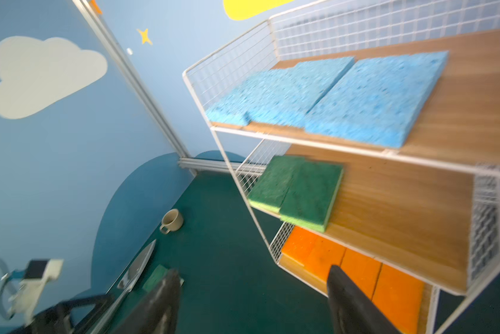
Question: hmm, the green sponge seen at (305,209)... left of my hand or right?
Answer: The answer is right.

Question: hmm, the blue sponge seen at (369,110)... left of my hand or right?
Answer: The answer is right.

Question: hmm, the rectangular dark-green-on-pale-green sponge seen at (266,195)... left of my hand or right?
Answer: The answer is right.

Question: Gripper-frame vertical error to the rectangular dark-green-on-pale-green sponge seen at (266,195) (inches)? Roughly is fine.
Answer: It's 5 in down.

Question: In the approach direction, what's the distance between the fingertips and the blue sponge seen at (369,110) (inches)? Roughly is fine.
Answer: Approx. 4 in.

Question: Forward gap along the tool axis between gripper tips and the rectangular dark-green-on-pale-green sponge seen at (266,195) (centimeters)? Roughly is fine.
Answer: 24 cm more.

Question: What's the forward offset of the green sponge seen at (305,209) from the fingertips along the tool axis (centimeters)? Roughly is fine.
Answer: Estimated 19 cm.

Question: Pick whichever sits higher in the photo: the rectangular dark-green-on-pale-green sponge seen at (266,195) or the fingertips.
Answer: In the photo, the rectangular dark-green-on-pale-green sponge seen at (266,195) appears higher than the fingertips.

